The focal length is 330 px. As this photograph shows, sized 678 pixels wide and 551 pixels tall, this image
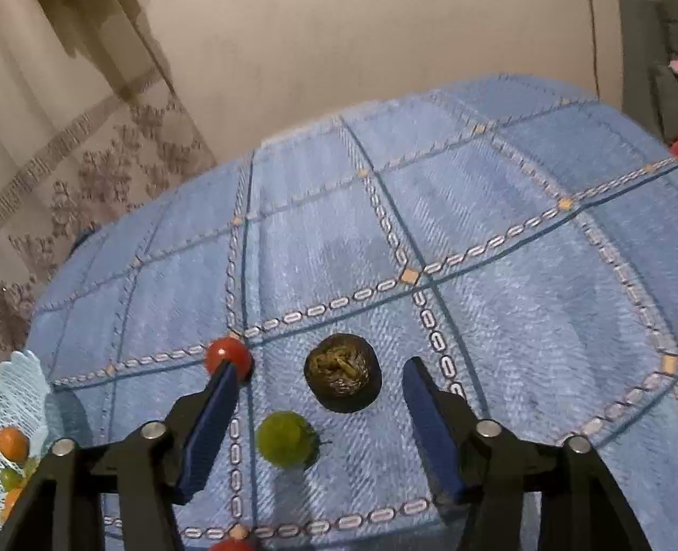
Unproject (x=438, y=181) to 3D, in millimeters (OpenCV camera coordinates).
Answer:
(80, -75, 249)

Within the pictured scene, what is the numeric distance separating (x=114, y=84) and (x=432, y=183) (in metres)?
0.949

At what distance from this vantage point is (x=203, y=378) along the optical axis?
199 millimetres

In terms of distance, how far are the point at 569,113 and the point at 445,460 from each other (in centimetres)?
34.7

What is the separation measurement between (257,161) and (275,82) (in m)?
0.644

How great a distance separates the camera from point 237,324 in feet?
0.723

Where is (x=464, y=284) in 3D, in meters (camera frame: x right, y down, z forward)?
(0.075, 0.005, 0.187)

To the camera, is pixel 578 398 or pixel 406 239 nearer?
pixel 578 398

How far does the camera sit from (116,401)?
0.201m

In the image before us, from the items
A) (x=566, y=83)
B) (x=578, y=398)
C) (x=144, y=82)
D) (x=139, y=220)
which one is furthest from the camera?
(x=144, y=82)

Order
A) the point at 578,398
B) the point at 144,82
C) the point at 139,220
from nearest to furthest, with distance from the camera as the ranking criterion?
the point at 578,398 → the point at 139,220 → the point at 144,82

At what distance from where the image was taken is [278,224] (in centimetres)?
27.6

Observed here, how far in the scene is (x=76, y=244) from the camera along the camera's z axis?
433 millimetres

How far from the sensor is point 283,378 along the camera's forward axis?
186 millimetres

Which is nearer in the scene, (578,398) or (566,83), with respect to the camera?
(578,398)

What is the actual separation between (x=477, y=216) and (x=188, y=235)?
0.878ft

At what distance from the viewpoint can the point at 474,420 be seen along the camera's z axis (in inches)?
3.08

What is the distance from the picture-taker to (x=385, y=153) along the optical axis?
30.0 cm

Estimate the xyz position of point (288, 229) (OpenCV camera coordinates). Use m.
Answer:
(-0.041, -0.038, 0.269)

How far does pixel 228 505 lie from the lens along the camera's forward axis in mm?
141

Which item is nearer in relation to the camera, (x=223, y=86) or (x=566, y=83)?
(x=566, y=83)

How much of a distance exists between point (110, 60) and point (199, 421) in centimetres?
103.9

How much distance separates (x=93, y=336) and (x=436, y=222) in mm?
324
